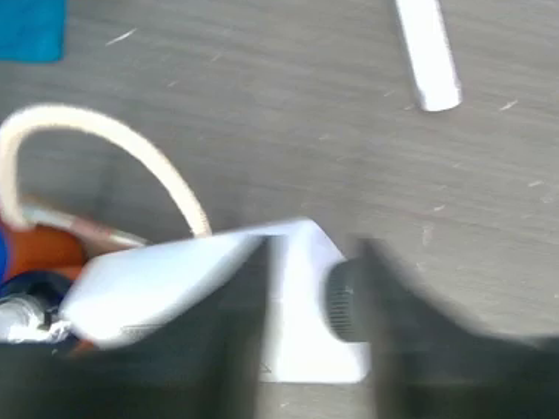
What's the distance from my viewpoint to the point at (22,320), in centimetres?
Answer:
~31 cm
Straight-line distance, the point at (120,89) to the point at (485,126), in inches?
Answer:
~12 in
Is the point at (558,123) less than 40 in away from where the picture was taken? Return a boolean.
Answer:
true
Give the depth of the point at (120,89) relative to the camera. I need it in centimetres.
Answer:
~50 cm
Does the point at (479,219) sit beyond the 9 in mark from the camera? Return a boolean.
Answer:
true
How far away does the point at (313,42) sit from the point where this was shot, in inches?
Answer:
~20 in
